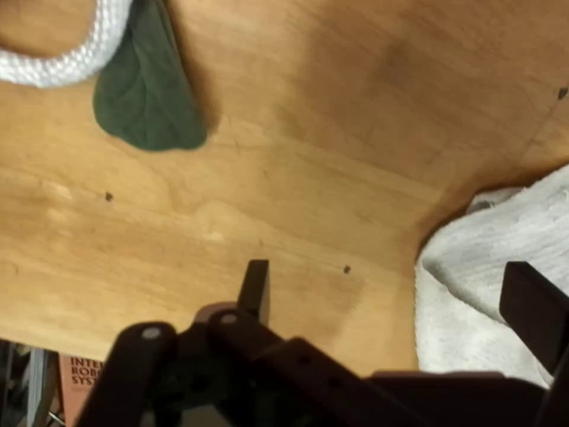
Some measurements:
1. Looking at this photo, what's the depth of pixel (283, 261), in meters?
Approx. 0.296 meters.
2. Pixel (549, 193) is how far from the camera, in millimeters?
Approx. 246 millimeters.
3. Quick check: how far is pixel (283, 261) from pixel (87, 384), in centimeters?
Approx. 75.4 centimeters.
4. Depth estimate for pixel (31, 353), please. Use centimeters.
Approx. 157.0 centimeters.
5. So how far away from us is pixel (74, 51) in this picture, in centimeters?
Approx. 22.5 centimeters.
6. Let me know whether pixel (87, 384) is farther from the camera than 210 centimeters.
Nope.
